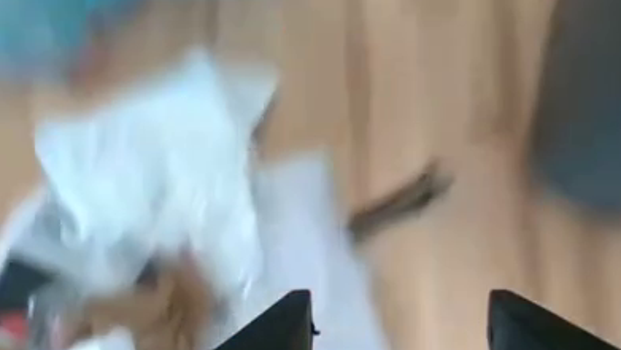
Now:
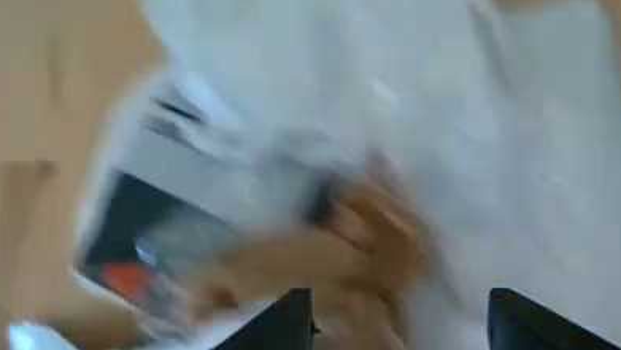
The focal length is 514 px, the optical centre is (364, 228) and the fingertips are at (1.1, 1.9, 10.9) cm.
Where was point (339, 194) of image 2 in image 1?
[160, 270]
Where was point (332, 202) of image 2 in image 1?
[156, 275]
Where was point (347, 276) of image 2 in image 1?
[164, 320]
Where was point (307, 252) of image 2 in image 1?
[140, 304]
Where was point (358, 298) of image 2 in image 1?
[169, 335]
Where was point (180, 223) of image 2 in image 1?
[54, 287]
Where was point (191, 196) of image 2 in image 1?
[63, 271]
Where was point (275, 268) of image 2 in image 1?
[120, 314]
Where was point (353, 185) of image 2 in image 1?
[168, 265]
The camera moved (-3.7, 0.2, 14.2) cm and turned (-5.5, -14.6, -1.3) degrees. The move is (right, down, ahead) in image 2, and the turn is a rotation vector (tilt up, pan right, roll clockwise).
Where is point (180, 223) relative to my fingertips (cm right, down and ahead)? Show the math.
In image 1: (54, 287)
Lens distortion: too large to triangulate
Estimated depth ≈ 21.7 cm
Right of the camera = (x − centre x) × depth / focal length = (180 − 364) × 21.7 / 514 = -7.8 cm
Down from the camera = (y − centre y) × depth / focal length = (223 − 228) × 21.7 / 514 = -0.2 cm
From the fingertips = (right, down, depth) − fingertips = (-7.8, -0.2, 21.7) − (1.1, 1.9, 10.9) = (-8.9, -2.1, 10.8) cm
Between the fingers? no
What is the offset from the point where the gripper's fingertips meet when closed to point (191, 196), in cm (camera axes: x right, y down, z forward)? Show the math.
In image 1: (63, 271)
Lens distortion: too large to triangulate
Estimated depth ≈ 21.7 cm
Right of the camera = (x − centre x) × depth / focal length = (191 − 364) × 21.7 / 514 = -7.3 cm
Down from the camera = (y − centre y) × depth / focal length = (196 − 228) × 21.7 / 514 = -1.4 cm
From the fingertips = (right, down, depth) − fingertips = (-7.3, -1.4, 21.7) − (1.1, 1.9, 10.9) = (-8.4, -3.3, 10.8) cm
Between the fingers? no
